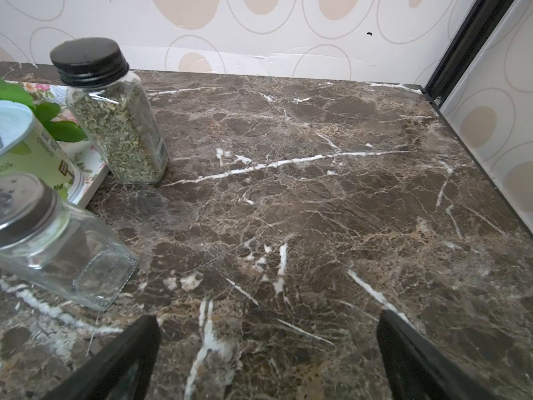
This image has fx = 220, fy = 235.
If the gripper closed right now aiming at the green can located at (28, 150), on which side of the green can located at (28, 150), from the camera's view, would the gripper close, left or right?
Right.

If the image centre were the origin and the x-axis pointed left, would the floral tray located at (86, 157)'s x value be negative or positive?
Positive.

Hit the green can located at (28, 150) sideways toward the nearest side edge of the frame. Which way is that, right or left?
Left.

